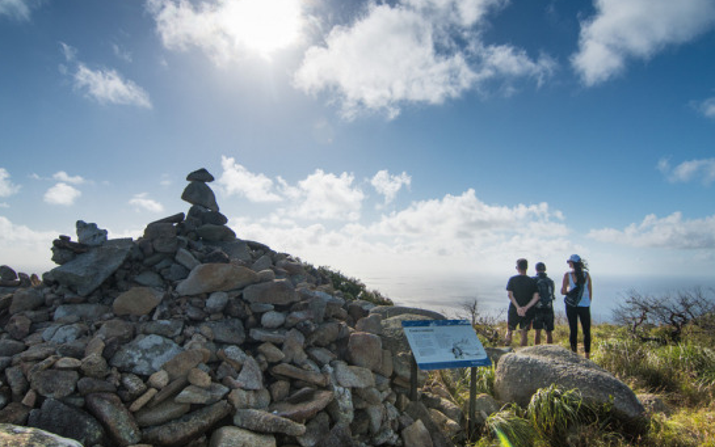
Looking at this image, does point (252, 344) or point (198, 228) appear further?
point (198, 228)

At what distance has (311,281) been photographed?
8.66 metres

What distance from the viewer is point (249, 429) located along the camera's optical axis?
462 cm

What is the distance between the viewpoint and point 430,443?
551 centimetres

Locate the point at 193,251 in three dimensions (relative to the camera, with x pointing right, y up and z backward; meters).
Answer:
(-3.15, -0.54, -7.83)

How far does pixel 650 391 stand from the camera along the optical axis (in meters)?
7.71

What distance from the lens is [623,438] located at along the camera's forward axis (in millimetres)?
5491

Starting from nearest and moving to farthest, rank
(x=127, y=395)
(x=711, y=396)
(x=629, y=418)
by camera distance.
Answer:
1. (x=127, y=395)
2. (x=629, y=418)
3. (x=711, y=396)

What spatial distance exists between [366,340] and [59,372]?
153 inches

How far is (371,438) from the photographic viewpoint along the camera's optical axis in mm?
5392

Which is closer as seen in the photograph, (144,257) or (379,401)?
(379,401)

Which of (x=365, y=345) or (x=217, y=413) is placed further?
(x=365, y=345)

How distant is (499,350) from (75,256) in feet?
29.3

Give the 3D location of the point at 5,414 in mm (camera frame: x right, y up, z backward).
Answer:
(-3472, -1900, -4170)

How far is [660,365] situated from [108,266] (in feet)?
36.5

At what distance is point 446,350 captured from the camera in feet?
20.9

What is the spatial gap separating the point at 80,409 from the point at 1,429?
0.78 m

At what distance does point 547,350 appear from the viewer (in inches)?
283

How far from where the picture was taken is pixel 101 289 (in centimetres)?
685

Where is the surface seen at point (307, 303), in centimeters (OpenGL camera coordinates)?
(-83, -136, -674)

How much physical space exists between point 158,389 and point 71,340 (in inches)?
66.8

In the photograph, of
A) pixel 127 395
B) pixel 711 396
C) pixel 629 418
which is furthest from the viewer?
pixel 711 396

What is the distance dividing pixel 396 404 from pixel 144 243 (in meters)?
5.39
